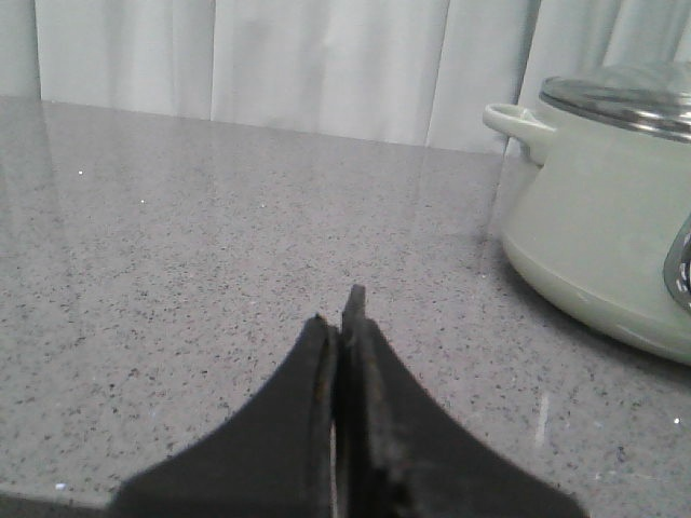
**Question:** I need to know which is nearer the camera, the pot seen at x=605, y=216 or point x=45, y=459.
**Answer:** Point x=45, y=459

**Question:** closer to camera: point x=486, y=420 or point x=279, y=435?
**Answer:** Point x=279, y=435

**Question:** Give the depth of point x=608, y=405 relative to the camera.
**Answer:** 273mm

